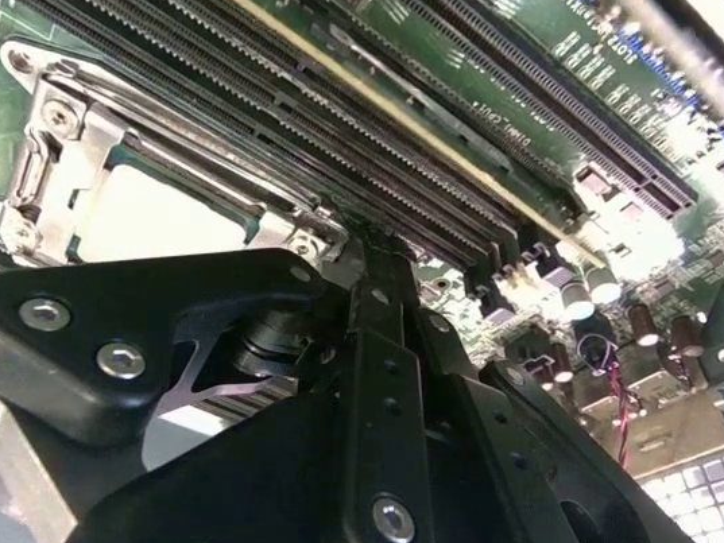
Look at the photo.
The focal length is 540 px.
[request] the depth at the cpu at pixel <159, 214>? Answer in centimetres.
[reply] approx. 14.4 cm
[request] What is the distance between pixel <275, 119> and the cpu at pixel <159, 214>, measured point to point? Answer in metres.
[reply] approx. 0.043 m
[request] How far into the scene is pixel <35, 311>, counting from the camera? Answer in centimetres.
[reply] approx. 6.8 cm
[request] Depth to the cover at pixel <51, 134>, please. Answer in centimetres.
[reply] approx. 13.1 cm
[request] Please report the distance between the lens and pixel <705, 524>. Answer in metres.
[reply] approx. 0.154 m
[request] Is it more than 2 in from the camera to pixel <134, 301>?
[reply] yes
